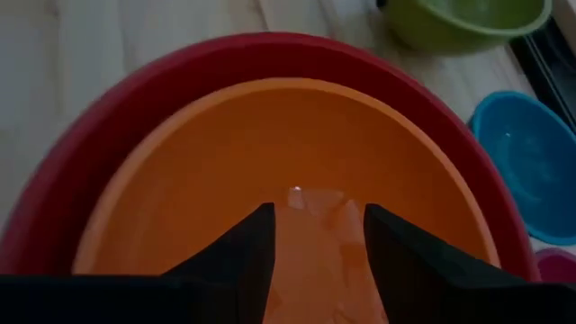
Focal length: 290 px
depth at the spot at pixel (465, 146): 8 inches
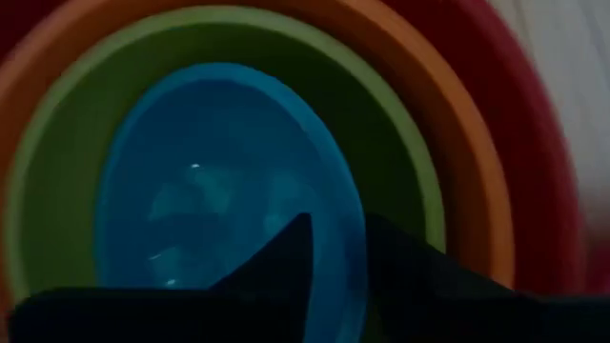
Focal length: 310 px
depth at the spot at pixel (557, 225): 4 inches
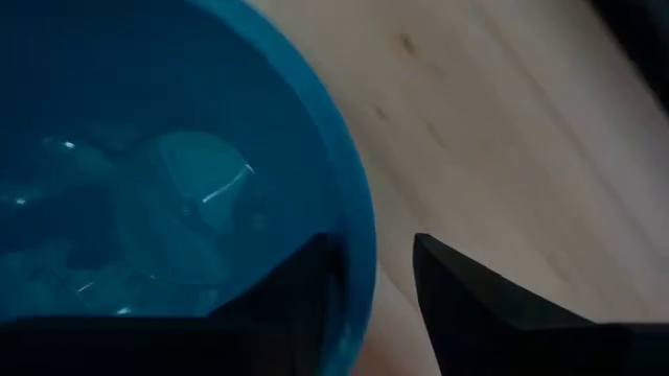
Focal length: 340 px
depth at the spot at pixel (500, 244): 6 inches
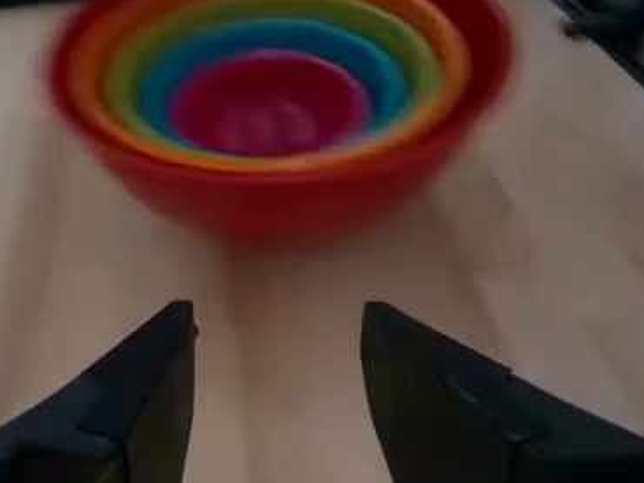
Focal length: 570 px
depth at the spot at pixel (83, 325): 12 inches
